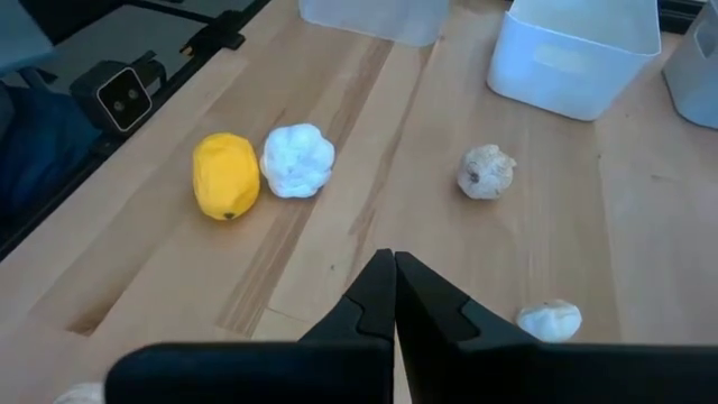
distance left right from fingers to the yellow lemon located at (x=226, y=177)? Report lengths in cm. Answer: Estimate: 10.6 centimeters left.
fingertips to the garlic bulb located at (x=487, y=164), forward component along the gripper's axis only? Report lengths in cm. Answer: The garlic bulb located at (x=487, y=164): 17.8 centimeters.
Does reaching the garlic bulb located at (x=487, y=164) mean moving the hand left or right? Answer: Confirmed: right.
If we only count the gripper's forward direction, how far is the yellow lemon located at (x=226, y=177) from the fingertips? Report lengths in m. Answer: 0.148 meters more.
